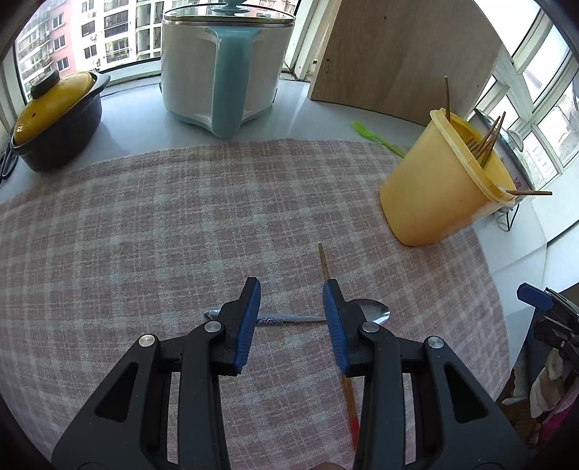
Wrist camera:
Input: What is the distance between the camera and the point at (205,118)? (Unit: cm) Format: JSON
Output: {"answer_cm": 22.5}
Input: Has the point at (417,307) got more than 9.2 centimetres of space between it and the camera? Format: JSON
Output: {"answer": true}
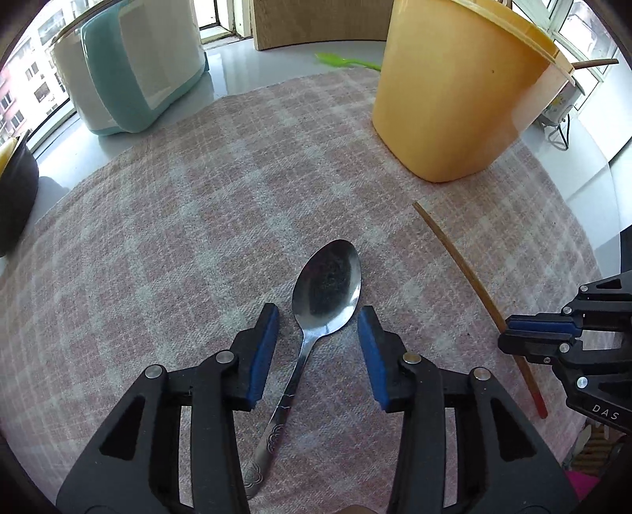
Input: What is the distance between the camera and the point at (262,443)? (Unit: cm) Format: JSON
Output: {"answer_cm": 9.7}
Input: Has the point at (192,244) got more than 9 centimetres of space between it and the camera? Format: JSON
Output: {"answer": true}
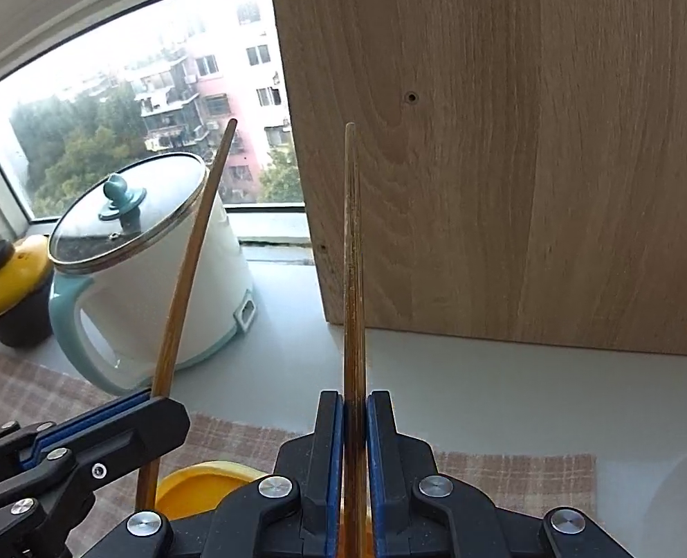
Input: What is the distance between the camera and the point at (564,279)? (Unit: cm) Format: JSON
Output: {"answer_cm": 30.0}
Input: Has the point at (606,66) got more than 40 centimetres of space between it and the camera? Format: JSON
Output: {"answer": false}
